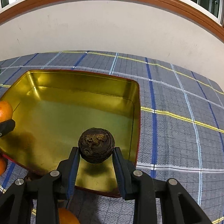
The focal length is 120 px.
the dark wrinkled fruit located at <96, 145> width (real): 3.5 centimetres
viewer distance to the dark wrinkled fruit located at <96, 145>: 10.9 centimetres
